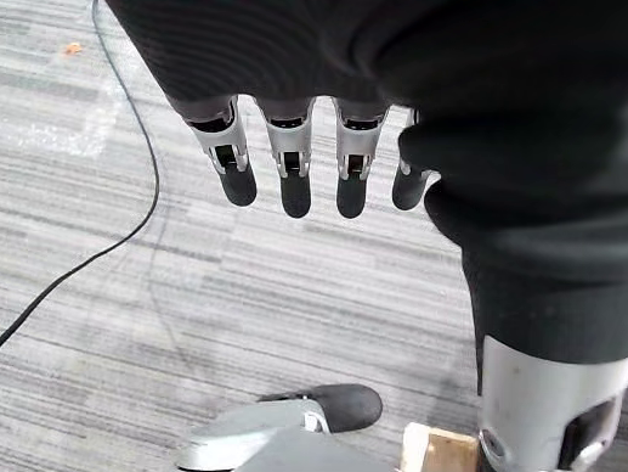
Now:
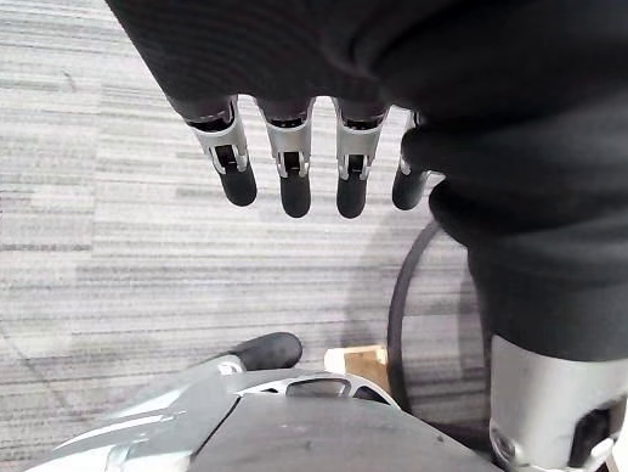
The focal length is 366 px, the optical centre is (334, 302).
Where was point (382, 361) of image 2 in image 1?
[471, 455]
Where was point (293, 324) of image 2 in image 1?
[379, 382]
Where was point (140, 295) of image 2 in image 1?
[246, 313]
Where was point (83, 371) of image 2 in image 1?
[180, 369]
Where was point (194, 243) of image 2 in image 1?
[306, 276]
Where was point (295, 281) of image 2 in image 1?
[393, 337]
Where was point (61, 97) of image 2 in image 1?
hidden
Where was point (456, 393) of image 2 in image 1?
out of view
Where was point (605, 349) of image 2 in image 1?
on the gripper
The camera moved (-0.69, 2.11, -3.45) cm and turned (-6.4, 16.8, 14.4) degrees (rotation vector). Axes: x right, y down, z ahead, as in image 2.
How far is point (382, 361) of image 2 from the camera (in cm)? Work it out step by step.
Match in image 1: (471, 455)
Lens distortion: small
With the camera's turn undone = (471, 455) rotated by (6.4, -16.8, -14.4) degrees = (381, 378)
Disparity in y = 378 - 361 = 17 px
Pixels from centre = 378 - 302 = 76 px
Depth = (focal length * move down - pixels from centre * move ahead) / disparity = (366 * 2.11 - 76 * (-3.45)) / 17 = (772.26 - (-262.2)) / 17 = 1034.46 / 17 = 60.9 cm
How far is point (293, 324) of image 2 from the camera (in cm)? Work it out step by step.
Match in image 1: (379, 382)
Lens distortion: small
With the camera's turn undone = (379, 382) rotated by (6.4, -16.8, -14.4) degrees = (285, 340)
Disparity in y = 340 - 324 = 16 px
Pixels from centre = 340 - 302 = 38 px
Depth = (focal length * move down - pixels from centre * move ahead) / disparity = (366 * 2.11 - 38 * (-3.45)) / 16 = (772.26 - (-131.1)) / 16 = 903.36 / 16 = 56.5 cm
